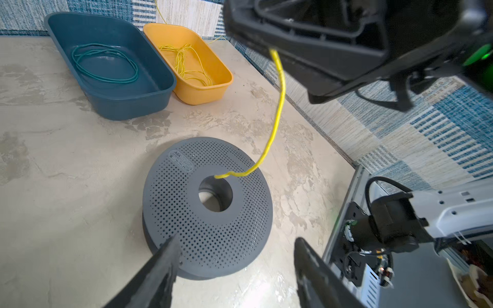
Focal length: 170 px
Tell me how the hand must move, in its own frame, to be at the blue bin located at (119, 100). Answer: left: 7.5 inches / up: 1.0 inches / forward: 9.1 inches
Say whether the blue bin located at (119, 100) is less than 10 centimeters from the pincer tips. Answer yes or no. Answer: no
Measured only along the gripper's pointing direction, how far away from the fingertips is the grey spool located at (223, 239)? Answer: 3.7 inches
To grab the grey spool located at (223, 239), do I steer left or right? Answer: left
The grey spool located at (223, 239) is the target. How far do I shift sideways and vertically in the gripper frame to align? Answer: left: 0.6 inches / down: 4.6 inches
